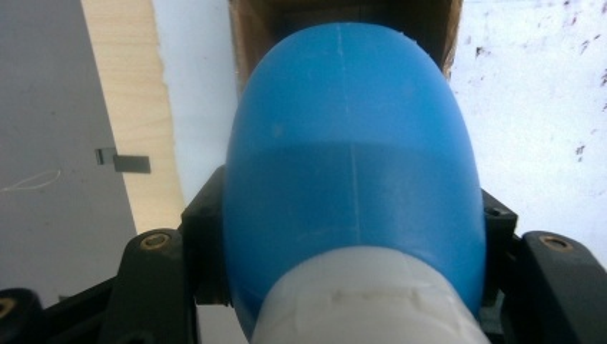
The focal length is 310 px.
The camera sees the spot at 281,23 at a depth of 26 cm.
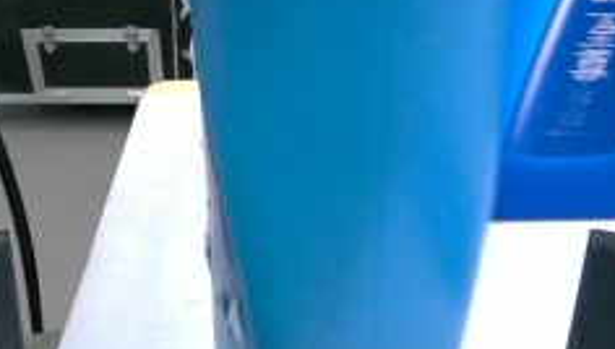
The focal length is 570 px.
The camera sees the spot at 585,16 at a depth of 29 cm.
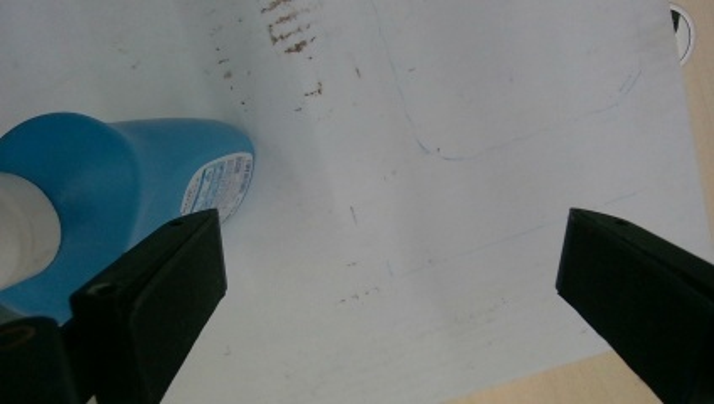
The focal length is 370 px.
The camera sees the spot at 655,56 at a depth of 27 cm.
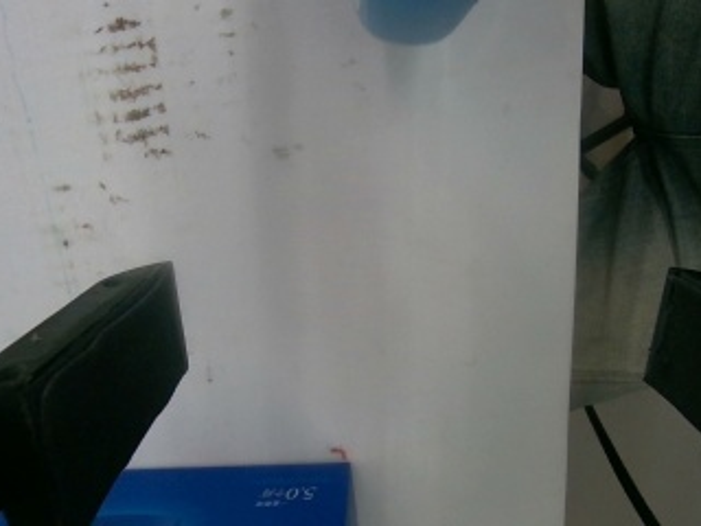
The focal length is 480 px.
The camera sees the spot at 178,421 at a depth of 30 cm.
